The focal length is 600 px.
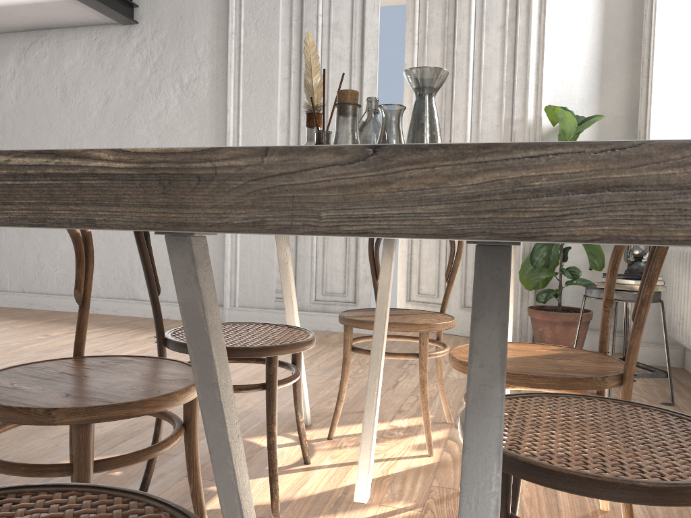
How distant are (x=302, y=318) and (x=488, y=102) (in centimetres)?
213

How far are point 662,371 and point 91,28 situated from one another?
500 centimetres

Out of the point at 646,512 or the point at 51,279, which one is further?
the point at 51,279

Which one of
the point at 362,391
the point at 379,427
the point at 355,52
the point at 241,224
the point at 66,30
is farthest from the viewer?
the point at 66,30

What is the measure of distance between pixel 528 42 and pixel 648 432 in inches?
147

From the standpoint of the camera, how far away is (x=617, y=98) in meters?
4.00

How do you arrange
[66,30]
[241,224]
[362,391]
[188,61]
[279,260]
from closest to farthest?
[241,224] → [279,260] → [362,391] → [188,61] → [66,30]

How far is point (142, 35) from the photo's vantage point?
4.97 metres

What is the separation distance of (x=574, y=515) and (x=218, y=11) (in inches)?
175

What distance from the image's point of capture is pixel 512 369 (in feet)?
4.52

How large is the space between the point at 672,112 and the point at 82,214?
4040 mm

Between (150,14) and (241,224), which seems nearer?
(241,224)

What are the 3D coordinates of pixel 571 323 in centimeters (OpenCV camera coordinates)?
(137, 36, 362)

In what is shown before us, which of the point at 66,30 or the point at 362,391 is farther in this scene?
the point at 66,30

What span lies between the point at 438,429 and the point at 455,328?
2.28 metres

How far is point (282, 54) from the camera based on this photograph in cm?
468

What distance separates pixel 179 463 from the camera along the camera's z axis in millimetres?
1923

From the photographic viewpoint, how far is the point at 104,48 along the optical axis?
5082 mm

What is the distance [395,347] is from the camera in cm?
400

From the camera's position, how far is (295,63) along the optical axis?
4.66 m

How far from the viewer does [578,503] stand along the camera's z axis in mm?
1708

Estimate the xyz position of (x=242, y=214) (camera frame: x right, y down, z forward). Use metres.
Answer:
(-0.03, -0.02, 0.20)

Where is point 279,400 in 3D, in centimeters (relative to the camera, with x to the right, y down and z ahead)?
(-30, 61, 266)
